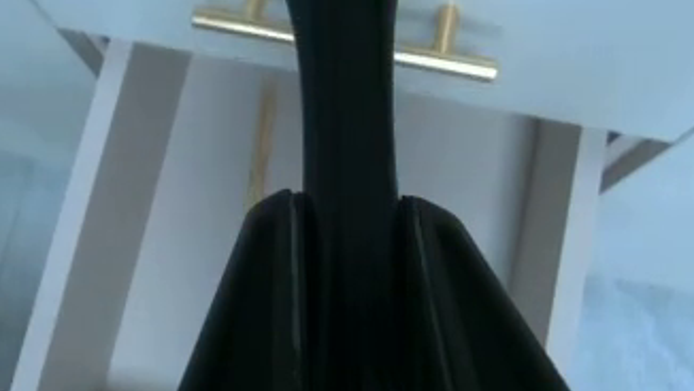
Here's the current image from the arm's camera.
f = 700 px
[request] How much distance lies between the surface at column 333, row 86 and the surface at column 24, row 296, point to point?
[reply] approx 101.3 centimeters
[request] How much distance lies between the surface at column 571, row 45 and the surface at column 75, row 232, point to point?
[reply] approx 33.7 centimeters
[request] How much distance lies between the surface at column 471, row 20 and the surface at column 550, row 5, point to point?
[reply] approx 3.8 centimeters
